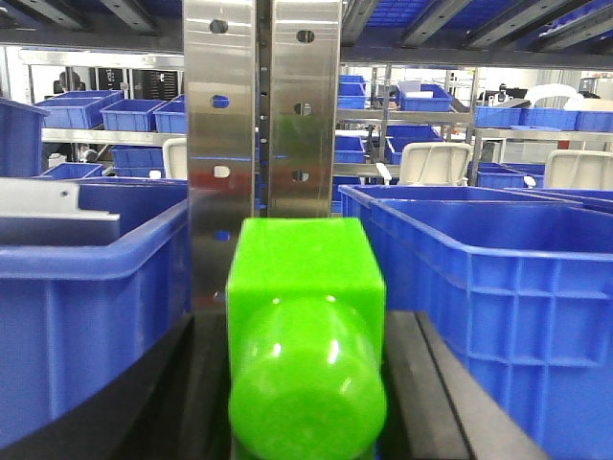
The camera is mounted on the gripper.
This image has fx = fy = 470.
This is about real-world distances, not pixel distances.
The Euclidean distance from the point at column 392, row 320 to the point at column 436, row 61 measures 1.072 meters.
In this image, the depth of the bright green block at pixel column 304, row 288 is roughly 0.092 meters.
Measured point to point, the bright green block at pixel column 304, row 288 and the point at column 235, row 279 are 0.014 meters apart.
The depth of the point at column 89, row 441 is 0.067 meters.
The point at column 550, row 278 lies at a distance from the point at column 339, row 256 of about 0.275 meters.
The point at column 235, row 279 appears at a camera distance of 0.094 meters.
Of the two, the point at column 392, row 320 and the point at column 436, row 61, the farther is the point at column 436, row 61.
